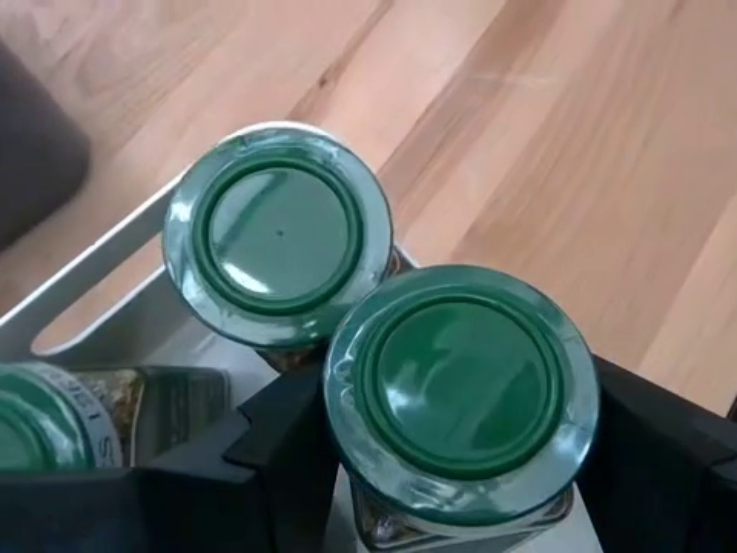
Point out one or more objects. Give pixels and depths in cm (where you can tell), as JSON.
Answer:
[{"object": "green-lidded jar", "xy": [459, 386], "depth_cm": 7.8}, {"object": "glass shoulder", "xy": [352, 463]}]

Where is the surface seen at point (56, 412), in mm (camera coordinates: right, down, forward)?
(-56, 24, 91)

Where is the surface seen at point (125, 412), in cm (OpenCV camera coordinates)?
(-5.0, 2.8, 10.5)

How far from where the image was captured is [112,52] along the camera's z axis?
0.223 m

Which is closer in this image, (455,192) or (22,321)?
(22,321)

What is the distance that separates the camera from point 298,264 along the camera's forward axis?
9.8cm

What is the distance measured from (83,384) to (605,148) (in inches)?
8.93

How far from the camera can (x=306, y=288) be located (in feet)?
0.319

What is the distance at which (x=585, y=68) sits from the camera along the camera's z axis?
0.235 meters

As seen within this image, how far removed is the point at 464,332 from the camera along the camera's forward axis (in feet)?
0.270

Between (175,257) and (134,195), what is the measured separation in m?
0.132

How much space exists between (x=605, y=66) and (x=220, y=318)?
0.751ft

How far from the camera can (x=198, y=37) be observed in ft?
0.742

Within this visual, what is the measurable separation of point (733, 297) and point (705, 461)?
0.682 ft

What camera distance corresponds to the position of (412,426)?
7.6 cm

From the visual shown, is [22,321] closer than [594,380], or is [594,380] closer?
[594,380]

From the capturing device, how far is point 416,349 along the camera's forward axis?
82mm

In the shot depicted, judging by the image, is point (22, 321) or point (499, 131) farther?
point (499, 131)
